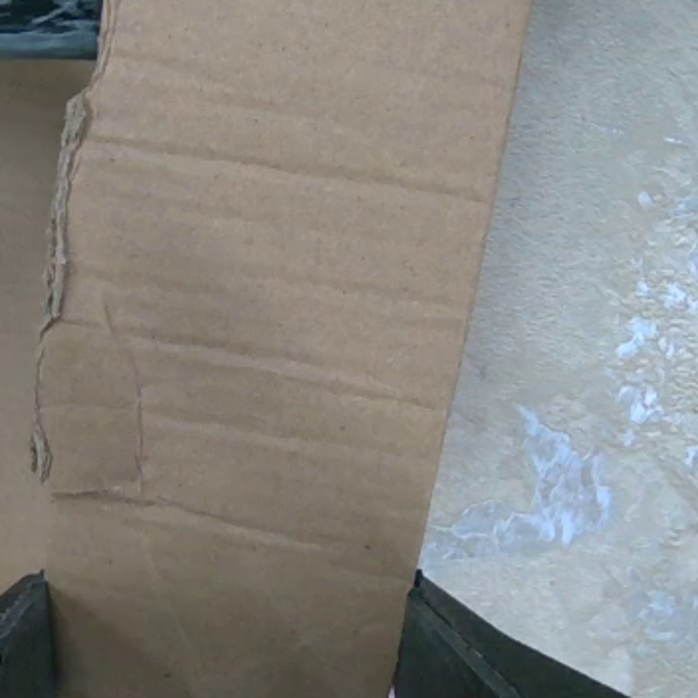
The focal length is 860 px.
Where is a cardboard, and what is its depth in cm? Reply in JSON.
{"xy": [288, 114], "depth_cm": 11.8}
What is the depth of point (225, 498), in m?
0.129
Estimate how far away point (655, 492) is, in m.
0.186
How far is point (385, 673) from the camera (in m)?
0.133
